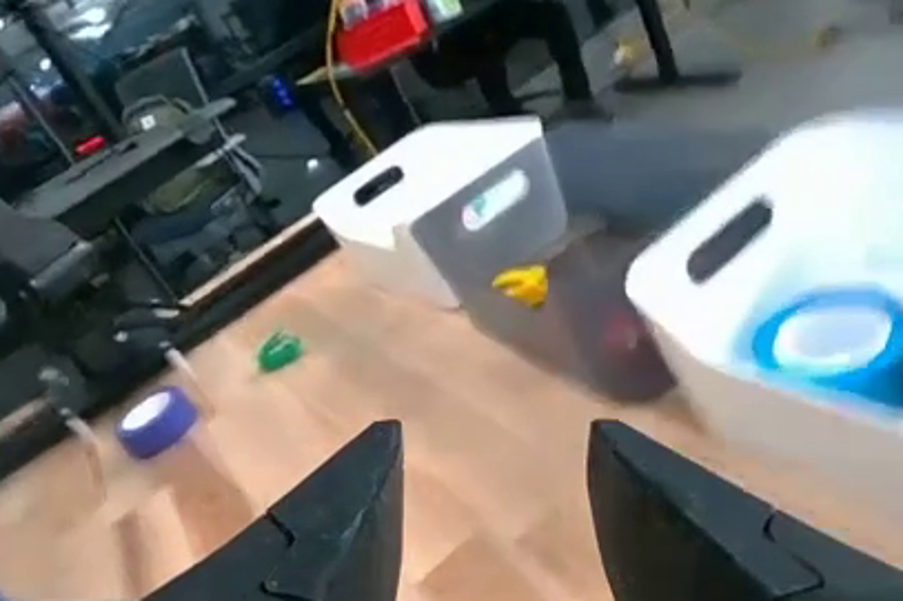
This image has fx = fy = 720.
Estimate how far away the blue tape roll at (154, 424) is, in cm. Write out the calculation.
Real size ≈ 6.1 cm
Edges: (122, 446), (190, 401)
Size in pixels = √((190 - 122)² + (446 - 401)²) = 82 px
Distance from the camera = focal length × real size / size in pixels = 720 × 6.1 / 82 = 53.6 cm
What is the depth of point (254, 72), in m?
3.650
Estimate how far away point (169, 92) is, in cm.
341.9
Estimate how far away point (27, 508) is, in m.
0.583
